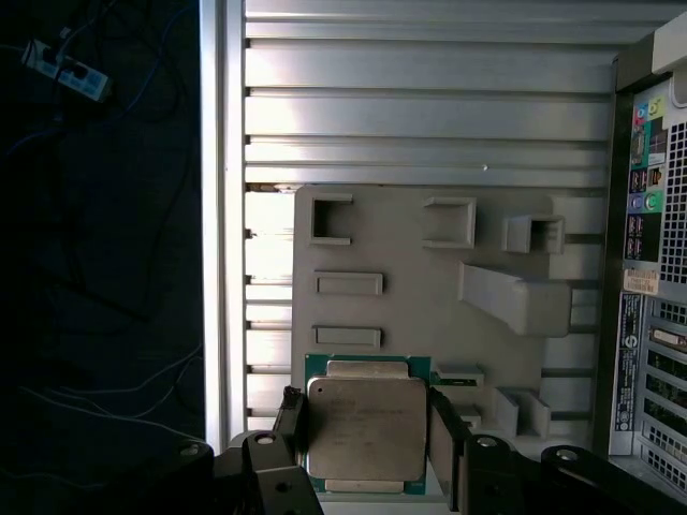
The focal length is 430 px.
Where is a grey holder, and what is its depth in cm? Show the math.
Position in the image: (532, 306)
Edges: (508, 326), (518, 277)
Apparent span = √((518 − 508)² + (326 − 277)²) = 50 px
Actual span ≈ 2.8 cm
Distance = focal length × actual span / apparent span = 430 × 2.8 / 50 = 24.1 cm
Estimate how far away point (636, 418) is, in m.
0.358
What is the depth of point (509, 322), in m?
0.238
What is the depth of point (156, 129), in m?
1.172
